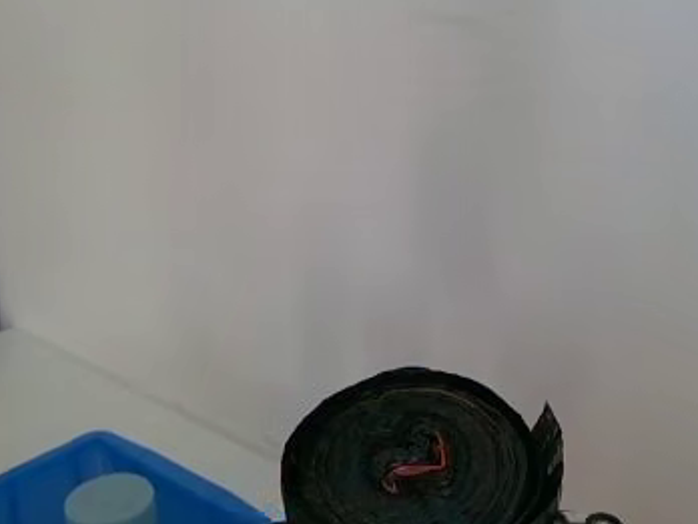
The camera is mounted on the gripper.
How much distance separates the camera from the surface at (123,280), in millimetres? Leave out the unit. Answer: 729
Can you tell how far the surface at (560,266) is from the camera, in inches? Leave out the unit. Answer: 17.2
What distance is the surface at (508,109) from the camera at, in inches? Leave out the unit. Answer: 16.9
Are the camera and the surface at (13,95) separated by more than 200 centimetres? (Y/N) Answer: N
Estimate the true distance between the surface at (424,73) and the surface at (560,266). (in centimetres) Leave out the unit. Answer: 13.7
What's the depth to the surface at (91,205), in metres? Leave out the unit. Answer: 0.731
